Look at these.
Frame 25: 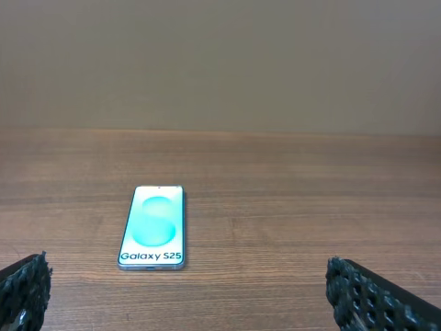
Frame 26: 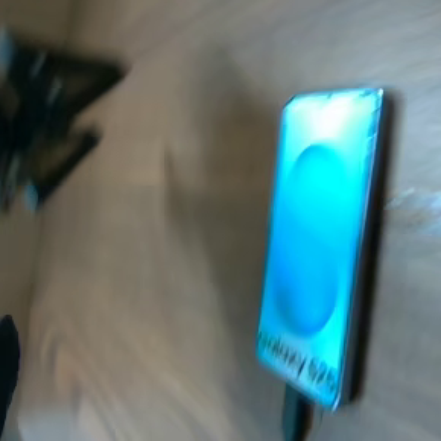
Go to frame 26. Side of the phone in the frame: right.
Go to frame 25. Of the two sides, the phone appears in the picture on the left.
